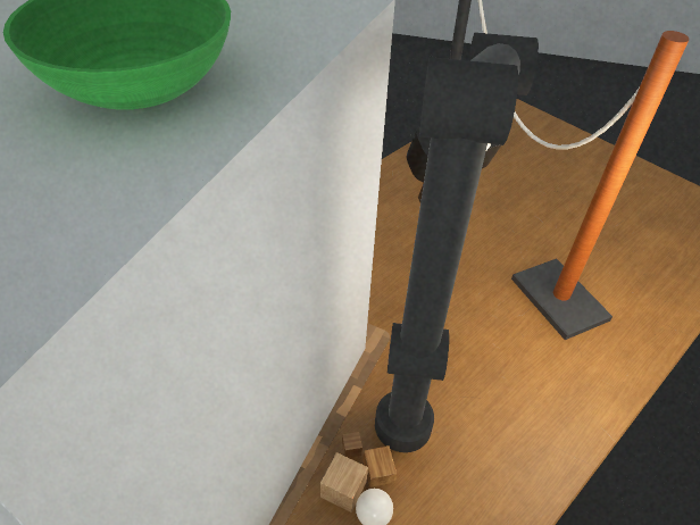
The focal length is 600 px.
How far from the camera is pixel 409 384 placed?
0.648 metres

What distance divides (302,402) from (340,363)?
10.7 cm

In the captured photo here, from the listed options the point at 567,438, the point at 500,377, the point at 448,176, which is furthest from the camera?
the point at 500,377

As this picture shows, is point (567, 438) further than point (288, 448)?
Yes

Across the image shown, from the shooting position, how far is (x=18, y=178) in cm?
31.3

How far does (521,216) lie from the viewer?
104.1 cm

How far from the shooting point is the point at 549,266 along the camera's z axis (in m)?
0.939

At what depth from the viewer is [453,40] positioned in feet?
3.096

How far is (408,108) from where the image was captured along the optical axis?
100.01 inches

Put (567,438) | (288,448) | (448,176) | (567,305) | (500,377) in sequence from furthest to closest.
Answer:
(567,305), (500,377), (567,438), (288,448), (448,176)

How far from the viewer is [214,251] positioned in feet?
1.137

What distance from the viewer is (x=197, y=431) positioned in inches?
16.04

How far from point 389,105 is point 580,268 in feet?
6.068

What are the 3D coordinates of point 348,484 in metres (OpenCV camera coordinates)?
(-0.002, 0.246, 0.662)

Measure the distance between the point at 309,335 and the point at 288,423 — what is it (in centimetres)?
10.0

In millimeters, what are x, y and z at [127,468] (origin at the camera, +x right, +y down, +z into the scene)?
(-125, 116, 337)

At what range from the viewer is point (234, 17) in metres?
0.451

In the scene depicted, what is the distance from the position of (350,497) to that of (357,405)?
14.2cm

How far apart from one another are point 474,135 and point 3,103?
0.978 ft

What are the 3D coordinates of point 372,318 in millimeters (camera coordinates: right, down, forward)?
(32, 82, 875)

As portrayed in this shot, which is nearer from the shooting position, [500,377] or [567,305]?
[500,377]

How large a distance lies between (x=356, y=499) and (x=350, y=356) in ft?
0.567
